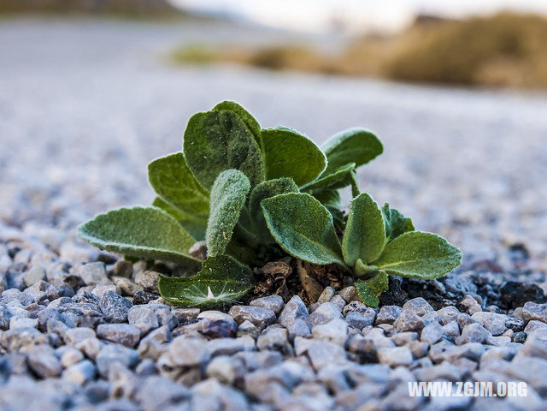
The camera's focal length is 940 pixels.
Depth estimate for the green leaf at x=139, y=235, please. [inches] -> 12.5 inches
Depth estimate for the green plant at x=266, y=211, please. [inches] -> 11.1 inches
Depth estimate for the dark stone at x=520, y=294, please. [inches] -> 12.4 inches
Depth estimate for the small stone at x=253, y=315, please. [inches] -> 10.8 inches
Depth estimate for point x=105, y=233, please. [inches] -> 12.3 inches
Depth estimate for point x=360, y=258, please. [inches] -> 11.6 inches
